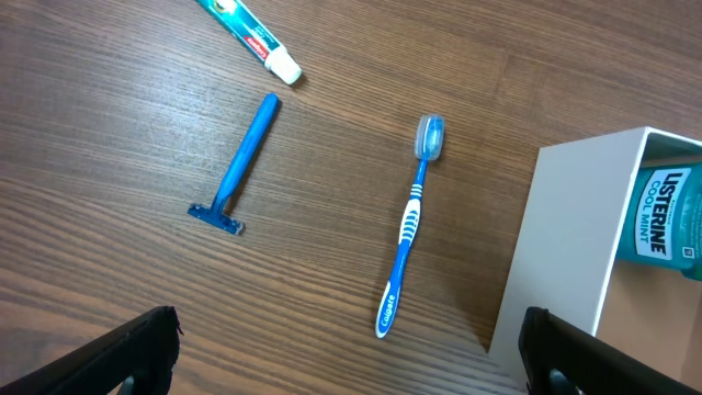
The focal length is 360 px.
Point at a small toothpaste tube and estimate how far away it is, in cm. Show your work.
Pixel: (255, 40)
Edges: (244, 43), (262, 24)
Apparent size = sqrt((262 - 244)^2 + (43 - 24)^2) = 26 px
True size ≈ 2.0 cm
Depth = focal length * true size / apparent size = 360 * 2.0 / 26 = 27.7 cm
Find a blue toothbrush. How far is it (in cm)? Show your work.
Pixel: (430, 131)
Edges: (387, 333), (434, 116)
Apparent size = sqrt((434 - 387)^2 + (333 - 116)^2) = 222 px
True size ≈ 17.8 cm
Depth = focal length * true size / apparent size = 360 * 17.8 / 222 = 28.9 cm
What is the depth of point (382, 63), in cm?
29.6
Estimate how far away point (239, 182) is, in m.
0.286
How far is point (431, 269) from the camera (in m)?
0.299
